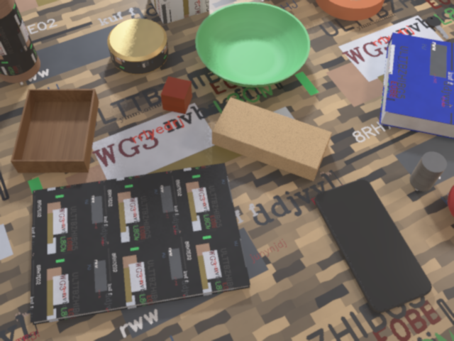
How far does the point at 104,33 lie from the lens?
776 mm

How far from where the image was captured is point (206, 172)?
638 mm

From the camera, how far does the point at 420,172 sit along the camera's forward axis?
61.7cm

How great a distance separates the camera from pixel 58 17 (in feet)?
2.60

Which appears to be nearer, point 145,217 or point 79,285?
point 79,285

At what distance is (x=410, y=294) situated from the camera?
22.10 inches

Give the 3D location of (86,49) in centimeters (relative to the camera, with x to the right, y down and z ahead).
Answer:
(-20.9, -18.1, 75.8)

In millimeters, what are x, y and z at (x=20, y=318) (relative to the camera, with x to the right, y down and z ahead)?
(-223, 160, 549)

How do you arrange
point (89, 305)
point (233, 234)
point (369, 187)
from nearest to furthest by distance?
1. point (89, 305)
2. point (233, 234)
3. point (369, 187)

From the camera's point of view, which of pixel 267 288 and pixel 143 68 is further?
pixel 143 68

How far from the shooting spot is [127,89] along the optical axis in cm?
71.9

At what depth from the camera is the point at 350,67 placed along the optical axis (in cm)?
74.8

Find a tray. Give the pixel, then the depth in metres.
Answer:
[56, 131], 0.676 metres

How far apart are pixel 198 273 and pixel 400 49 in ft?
1.43

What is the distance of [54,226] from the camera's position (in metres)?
0.59

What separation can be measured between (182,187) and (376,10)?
1.426 feet

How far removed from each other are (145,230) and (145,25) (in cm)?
31.5

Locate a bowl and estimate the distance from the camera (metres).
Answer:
[252,44], 0.764 metres

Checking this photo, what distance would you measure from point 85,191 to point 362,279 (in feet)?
1.12
